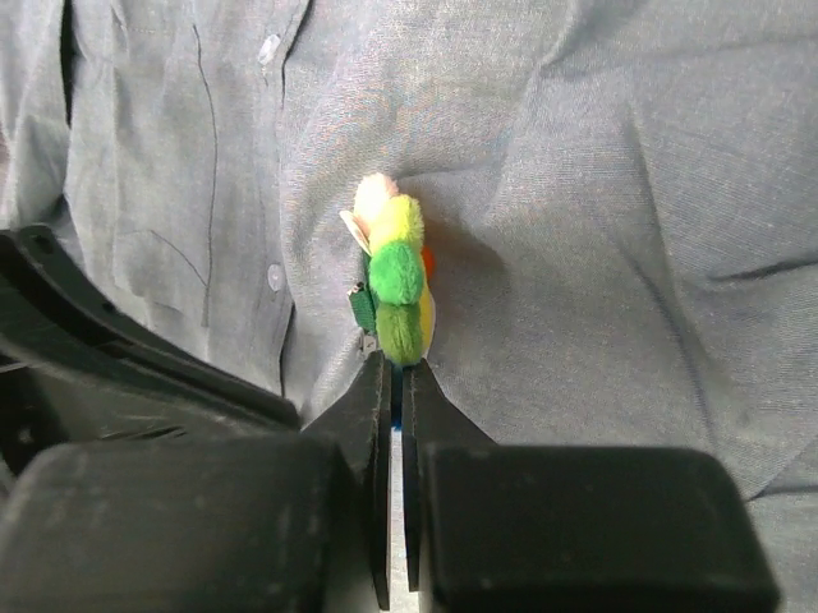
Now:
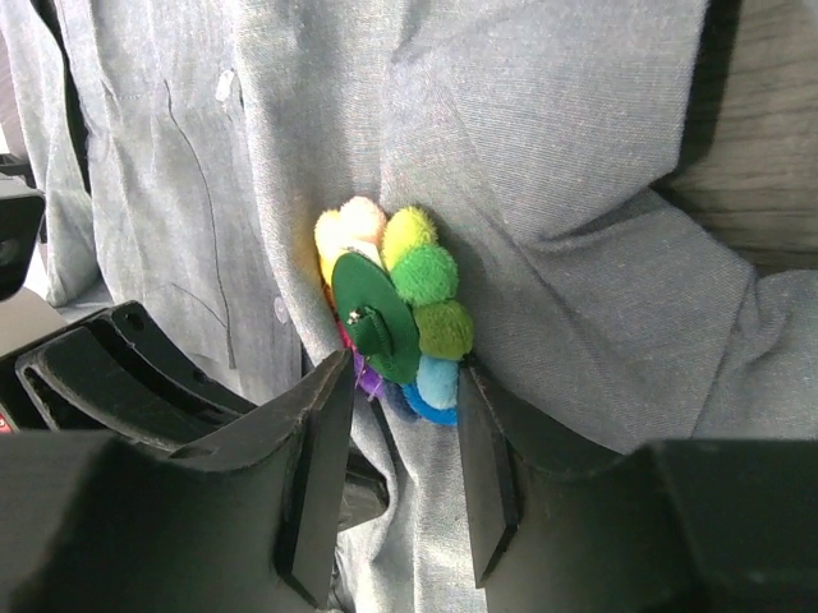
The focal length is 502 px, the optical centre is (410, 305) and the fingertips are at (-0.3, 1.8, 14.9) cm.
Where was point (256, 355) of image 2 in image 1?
[235, 317]
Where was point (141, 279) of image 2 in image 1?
[115, 219]
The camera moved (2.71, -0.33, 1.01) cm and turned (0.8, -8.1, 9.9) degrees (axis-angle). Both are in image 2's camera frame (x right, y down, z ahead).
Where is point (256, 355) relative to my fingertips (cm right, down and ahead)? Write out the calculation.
In image 1: (235, 317)
Lens distortion: small
Without the rotation = (235, 317) rotated by (-0.8, 8.1, -9.9) degrees = (316, 346)
Shift in x = 316 - 256 = 60 px
Pixels from centre = 316 - 410 = -94 px
Depth = (focal length × move right - pixels from centre × move ahead) / shift = (502 × 2.71 - (-94) × 1.01) / 60 = (1360.42 - (-94.94)) / 60 = 1455.36 / 60 = 24.3 cm
Right of the camera = (x - centre x) × depth / focal length = (256 - 410) × 24.3 / 502 = -7.5 cm
Down from the camera = (y - centre y) × depth / focal length = (355 - 305) × 24.3 / 502 = 2.4 cm
Offset = (right, down, depth) - fingertips = (-7.5, 2.4, 24.3) - (-0.3, 1.8, 14.9) = (-7.2, 0.6, 9.4) cm
If I closed now, would that point be between the fingertips? no
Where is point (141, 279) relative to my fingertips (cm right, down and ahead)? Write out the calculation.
In image 1: (115, 219)
Lens distortion: small
Without the rotation = (115, 219) rotated by (-0.8, 8.1, -9.9) degrees = (195, 274)
Shift in x = 195 - 141 = 54 px
Pixels from centre = 195 - 410 = -215 px
Depth = (focal length × move right - pixels from centre × move ahead) / shift = (502 × 2.71 - (-215) × 1.01) / 54 = (1360.42 - (-217.15)) / 54 = 1577.57 / 54 = 29.2 cm
Right of the camera ≈ -15.8 cm
Down from the camera ≈ -1.6 cm
Offset = (right, down, depth) - fingertips = (-15.8, -1.6, 29.2) - (-0.3, 1.8, 14.9) = (-15.5, -3.4, 14.3) cm
If I closed now, would that point be between the fingertips? no
